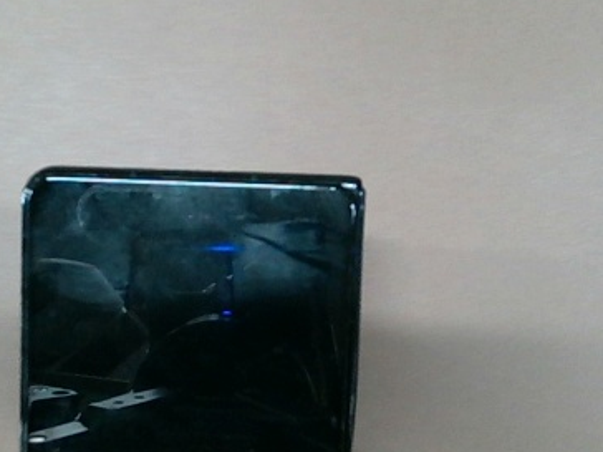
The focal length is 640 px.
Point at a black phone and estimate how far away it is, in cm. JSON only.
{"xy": [191, 298], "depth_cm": 12.9}
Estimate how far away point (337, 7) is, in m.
0.197
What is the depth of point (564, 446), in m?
0.204
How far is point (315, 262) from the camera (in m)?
0.128
